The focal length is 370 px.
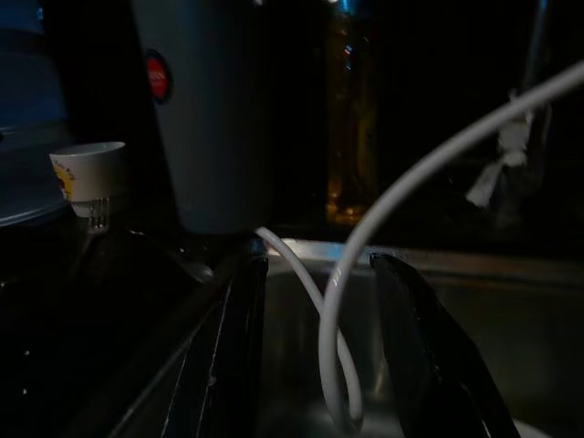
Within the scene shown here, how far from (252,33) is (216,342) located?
312mm

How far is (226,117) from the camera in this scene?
1.119 feet

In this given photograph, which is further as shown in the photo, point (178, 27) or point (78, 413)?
point (178, 27)

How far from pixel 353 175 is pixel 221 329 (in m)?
0.316

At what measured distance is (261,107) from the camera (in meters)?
0.357

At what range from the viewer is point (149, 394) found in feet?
0.791

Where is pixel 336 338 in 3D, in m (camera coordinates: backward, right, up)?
(-0.220, 0.028, -0.076)

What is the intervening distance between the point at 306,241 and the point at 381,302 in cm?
29.0

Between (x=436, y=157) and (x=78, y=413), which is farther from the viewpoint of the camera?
(x=436, y=157)

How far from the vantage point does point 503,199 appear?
0.352m

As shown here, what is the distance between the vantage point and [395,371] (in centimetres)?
8.4

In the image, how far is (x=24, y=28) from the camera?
17.70 inches

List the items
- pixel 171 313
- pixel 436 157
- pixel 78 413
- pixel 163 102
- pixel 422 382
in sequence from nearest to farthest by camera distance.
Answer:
pixel 422 382 < pixel 78 413 < pixel 436 157 < pixel 171 313 < pixel 163 102

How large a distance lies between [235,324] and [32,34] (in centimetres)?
51.3

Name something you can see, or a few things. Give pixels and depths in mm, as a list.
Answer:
- white hose [339,302]: 223 mm

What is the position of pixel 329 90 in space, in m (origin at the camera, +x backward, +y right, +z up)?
(-0.352, 0.038, 0.115)

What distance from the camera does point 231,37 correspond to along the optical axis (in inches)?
12.46

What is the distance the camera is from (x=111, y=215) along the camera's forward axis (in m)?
0.453
